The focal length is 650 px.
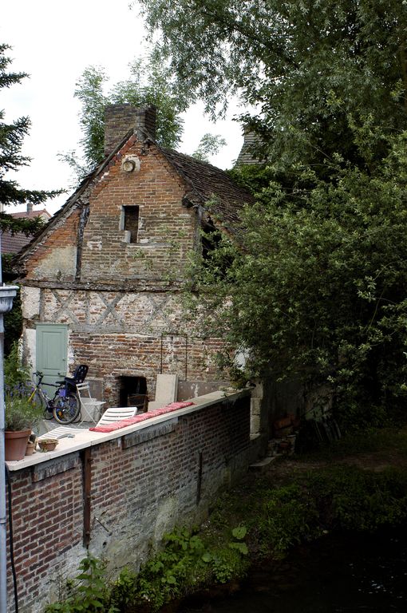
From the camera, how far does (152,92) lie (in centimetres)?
3044

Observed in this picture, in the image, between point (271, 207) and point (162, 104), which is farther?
point (162, 104)

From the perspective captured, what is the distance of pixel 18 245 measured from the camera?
27281mm

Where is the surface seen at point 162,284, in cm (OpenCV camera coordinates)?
(-91, -48, 1445)

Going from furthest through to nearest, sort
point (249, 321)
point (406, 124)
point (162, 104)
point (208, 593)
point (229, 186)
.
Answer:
point (162, 104) → point (229, 186) → point (406, 124) → point (249, 321) → point (208, 593)

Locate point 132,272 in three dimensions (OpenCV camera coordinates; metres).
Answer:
(-1.62, -0.77, 14.80)

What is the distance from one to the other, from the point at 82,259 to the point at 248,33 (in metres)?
6.93

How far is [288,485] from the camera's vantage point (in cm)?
1198

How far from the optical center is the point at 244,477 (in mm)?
12602

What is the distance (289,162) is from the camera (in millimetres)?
13531

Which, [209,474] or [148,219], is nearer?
[209,474]

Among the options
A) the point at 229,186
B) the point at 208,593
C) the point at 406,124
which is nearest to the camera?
the point at 208,593

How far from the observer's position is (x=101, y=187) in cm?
1517

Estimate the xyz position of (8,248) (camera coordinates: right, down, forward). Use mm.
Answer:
(-7658, -2271, 25672)

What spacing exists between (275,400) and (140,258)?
4.40m

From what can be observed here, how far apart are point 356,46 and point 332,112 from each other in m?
2.63

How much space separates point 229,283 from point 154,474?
131 inches

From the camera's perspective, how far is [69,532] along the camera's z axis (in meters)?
7.22

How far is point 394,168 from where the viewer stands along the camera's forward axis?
442 inches

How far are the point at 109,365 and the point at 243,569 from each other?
6695 mm

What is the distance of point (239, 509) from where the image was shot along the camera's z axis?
11008mm

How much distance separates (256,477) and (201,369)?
2.72 m

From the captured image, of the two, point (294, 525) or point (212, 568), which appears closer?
point (212, 568)
